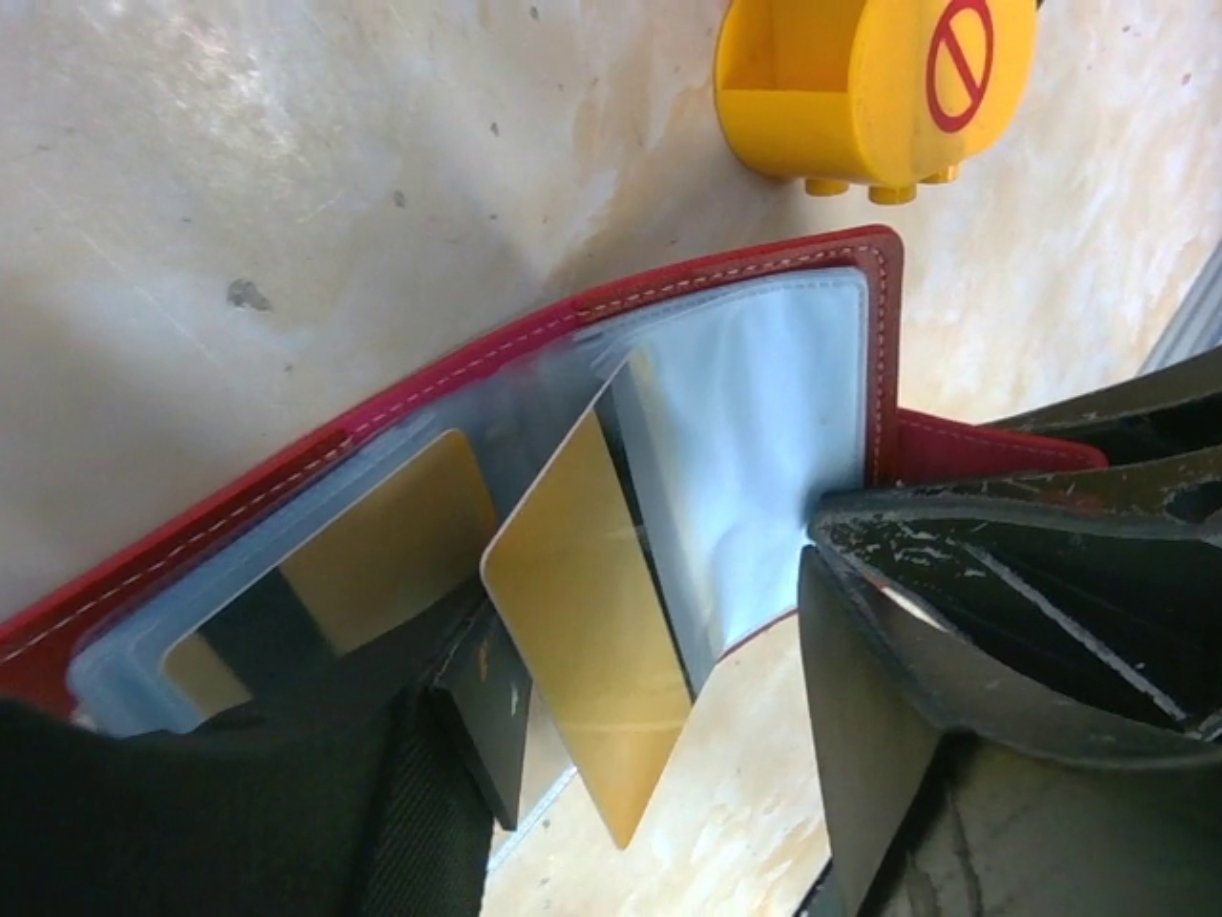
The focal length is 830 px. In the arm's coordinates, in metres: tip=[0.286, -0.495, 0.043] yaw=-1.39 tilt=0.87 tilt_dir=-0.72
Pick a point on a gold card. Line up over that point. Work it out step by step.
Gold card: at (568, 577)
Going straight down, the gripper lands at: (650, 559)
Offset right in the picture ≈ -0.022 m
Offset up in the picture ≈ 0.007 m, ignoring height (the point only appears below the landing spot because of the viewpoint)
Picture right, in the arm's axes = (cos(yaw), sin(yaw)) = (cos(-1.39), sin(-1.39)) = (0.180, -0.984)
Picture up, in the arm's axes = (-sin(yaw), cos(yaw)) = (0.984, 0.180)
Move = offset right × picture right + offset up × picture up = -0.022 × (0.180, -0.984) + 0.007 × (0.984, 0.180) = (0.003, 0.023) m
Target = tip + move = (0.286, -0.495) + (0.003, 0.023) = (0.289, -0.472) m
Distance to move = √(0.003² + 0.023²) = 0.023 m
Lined up to begin with (within 0.02 m)? 0.023 ≥ 0.02, so no
